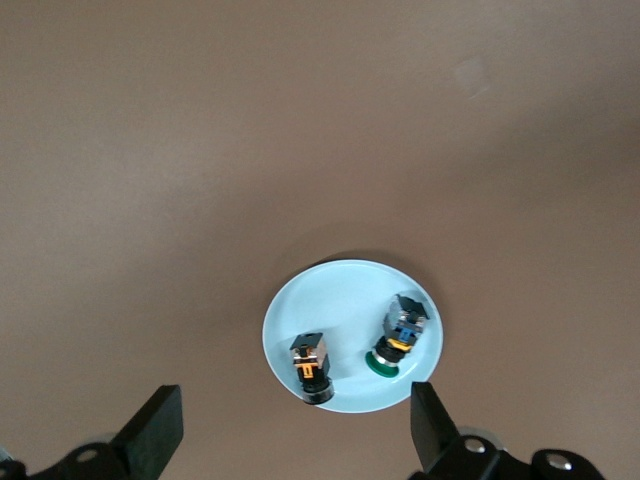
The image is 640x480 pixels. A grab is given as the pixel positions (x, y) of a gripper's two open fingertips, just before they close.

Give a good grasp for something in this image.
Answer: [[291, 363], [338, 357]]

